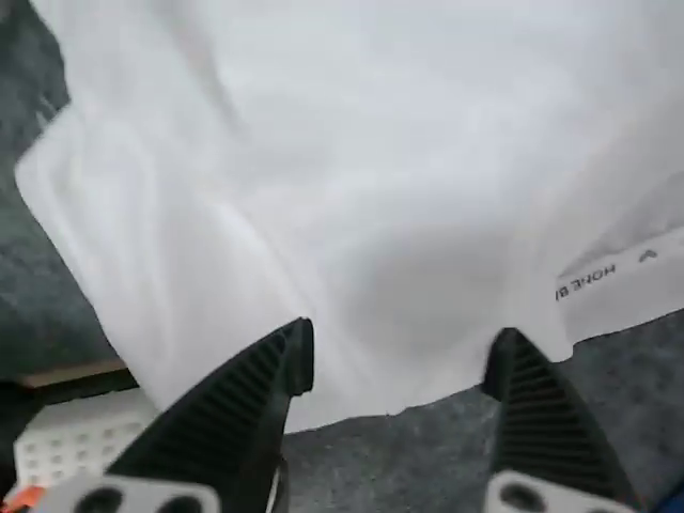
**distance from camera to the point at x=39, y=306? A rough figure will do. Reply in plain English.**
The depth of the point at x=39, y=306 is 7 inches.

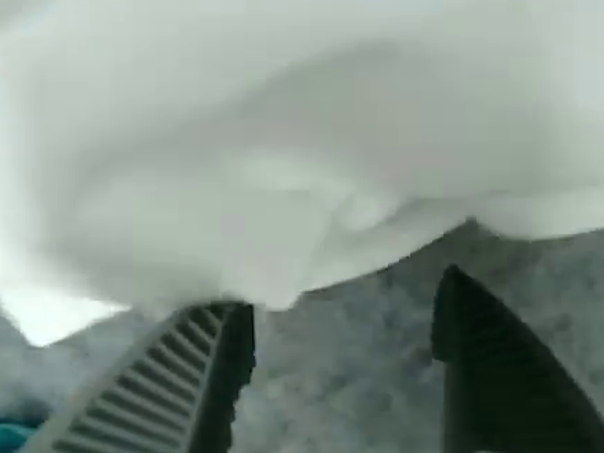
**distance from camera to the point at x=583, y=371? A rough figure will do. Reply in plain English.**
The depth of the point at x=583, y=371 is 7 inches.

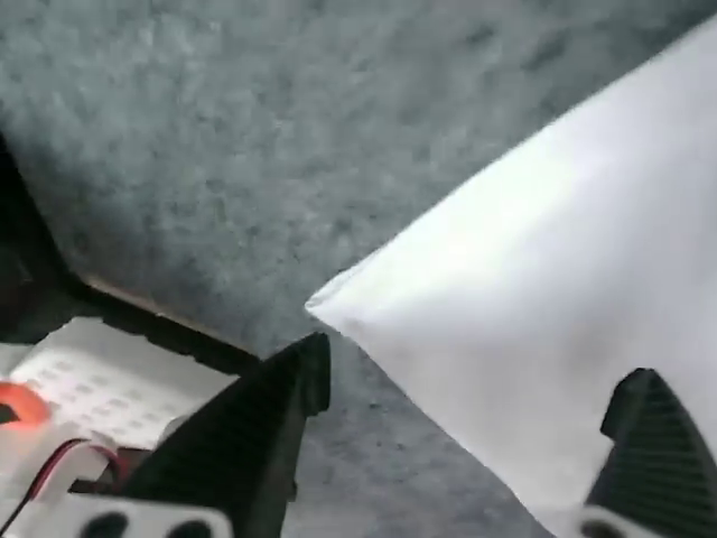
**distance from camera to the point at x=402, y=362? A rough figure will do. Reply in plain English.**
The depth of the point at x=402, y=362 is 6 inches.

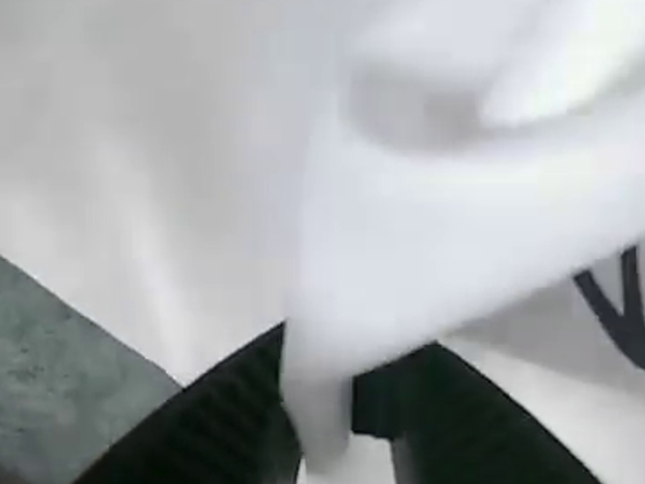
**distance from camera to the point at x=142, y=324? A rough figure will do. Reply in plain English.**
The depth of the point at x=142, y=324 is 7 inches.

